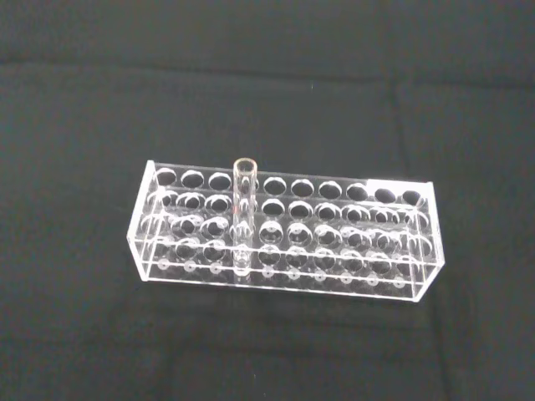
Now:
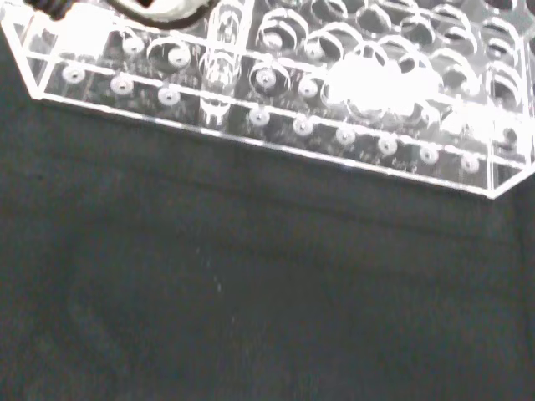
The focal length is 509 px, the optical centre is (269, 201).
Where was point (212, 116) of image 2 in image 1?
[241, 277]
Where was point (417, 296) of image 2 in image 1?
[374, 369]
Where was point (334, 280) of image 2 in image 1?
[322, 364]
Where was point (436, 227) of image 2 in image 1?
[383, 324]
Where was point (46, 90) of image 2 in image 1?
[149, 276]
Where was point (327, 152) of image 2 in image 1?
[310, 288]
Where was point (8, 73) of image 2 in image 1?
[129, 269]
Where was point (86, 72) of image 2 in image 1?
[170, 265]
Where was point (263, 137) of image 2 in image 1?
[272, 284]
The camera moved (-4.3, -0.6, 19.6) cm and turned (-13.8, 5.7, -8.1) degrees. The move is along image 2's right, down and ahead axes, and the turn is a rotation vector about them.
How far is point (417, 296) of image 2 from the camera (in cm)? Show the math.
Same point in image 1: (374, 369)
Lens distortion: small
Corrected for the turn = (374, 369) rotated by (13.8, -5.7, 8.1) degrees = (303, 248)
Parallax in x = 303 - 417 = -114 px
Pixels from centre = 303 - 269 = 34 px
Depth = (focal length * move right - pixels from centre * move ahead) / parallax = (509 * (-4.3) - 34 * 19.6) / (-114) = (-2188.7 - 666.4) / (-114) = -2855.1 / (-114) = 25.0 cm
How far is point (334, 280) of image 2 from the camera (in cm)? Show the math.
Same point in image 1: (322, 364)
Lens distortion: small
Corrected for the turn = (322, 364) rotated by (13.8, -5.7, 8.1) degrees = (256, 238)
Parallax in x = 256 - 334 = -78 px
Pixels from centre = 256 - 269 = -13 px
Depth = (focal length * move right - pixels from centre * move ahead) / parallax = (509 * (-4.3) - (-13) * 19.6) / (-78) = (-2188.7 - (-254.8)) / (-78) = -1933.9 / (-78) = 24.8 cm
